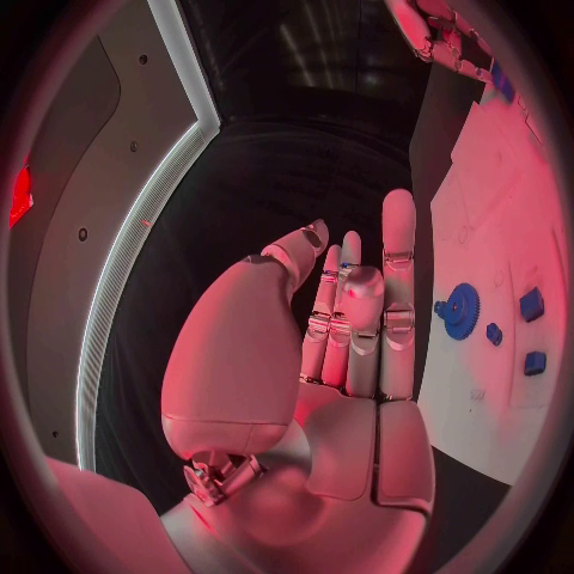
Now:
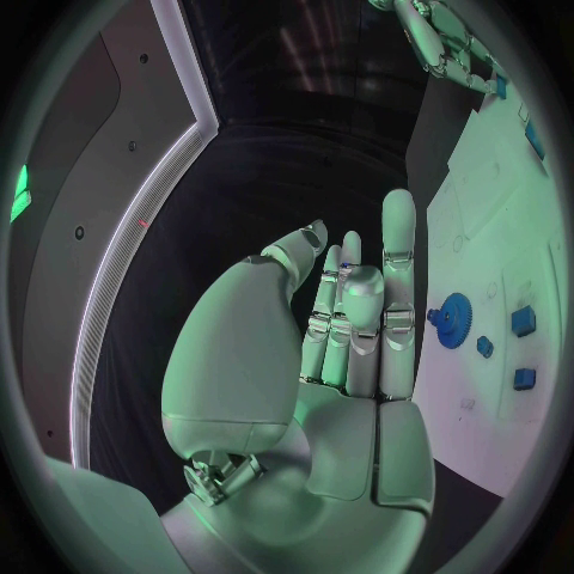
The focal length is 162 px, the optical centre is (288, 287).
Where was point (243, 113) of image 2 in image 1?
[244, 110]
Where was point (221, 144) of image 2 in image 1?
[223, 141]
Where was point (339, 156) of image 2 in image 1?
[341, 150]
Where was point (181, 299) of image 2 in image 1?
[185, 297]
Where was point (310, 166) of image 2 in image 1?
[312, 162]
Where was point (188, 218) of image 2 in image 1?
[191, 216]
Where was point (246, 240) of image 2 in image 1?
[250, 237]
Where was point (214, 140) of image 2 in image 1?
[216, 138]
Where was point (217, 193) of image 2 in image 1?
[219, 190]
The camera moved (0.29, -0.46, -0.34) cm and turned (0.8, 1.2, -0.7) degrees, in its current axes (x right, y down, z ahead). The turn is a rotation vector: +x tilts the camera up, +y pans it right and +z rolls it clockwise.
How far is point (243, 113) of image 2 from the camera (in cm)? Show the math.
Match in image 1: (244, 110)
Lens distortion: too large to triangulate
Depth by eye: about 111.6 cm
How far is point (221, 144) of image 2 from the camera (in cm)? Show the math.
Match in image 1: (223, 141)
Lens distortion: too large to triangulate
Depth by eye: about 119.6 cm
